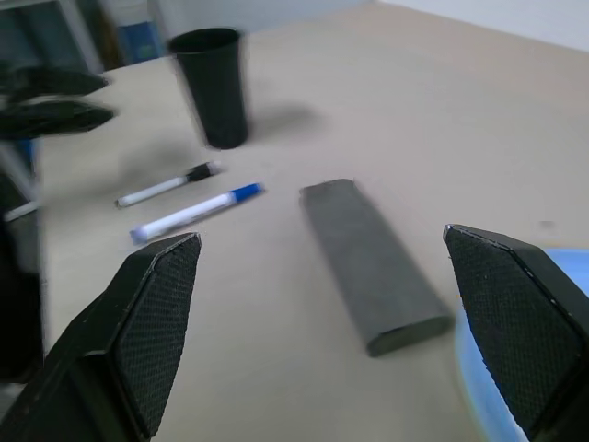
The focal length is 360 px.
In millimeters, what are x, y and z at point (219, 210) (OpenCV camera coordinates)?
(-68, -10, 356)

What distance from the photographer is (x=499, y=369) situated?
0.251 feet

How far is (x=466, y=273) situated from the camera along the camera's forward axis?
0.301 feet

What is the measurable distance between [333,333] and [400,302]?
0.160ft

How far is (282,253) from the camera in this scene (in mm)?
303

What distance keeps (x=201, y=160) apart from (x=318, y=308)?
0.248 metres

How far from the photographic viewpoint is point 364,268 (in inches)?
10.30

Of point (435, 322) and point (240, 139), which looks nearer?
point (435, 322)

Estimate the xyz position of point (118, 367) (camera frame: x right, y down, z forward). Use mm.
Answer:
(-27, 23, 58)

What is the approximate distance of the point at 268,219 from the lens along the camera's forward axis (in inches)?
13.29

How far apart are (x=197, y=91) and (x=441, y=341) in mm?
332

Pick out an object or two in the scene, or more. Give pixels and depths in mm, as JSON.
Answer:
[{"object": "case", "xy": [368, 262], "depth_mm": 265}]

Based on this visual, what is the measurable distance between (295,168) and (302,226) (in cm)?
9.1

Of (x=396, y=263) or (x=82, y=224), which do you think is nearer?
(x=396, y=263)

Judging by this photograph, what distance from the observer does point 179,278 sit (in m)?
0.086

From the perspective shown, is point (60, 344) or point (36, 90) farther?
point (36, 90)

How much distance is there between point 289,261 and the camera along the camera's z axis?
29.7 cm

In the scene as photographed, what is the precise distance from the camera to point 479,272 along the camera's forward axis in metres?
0.085
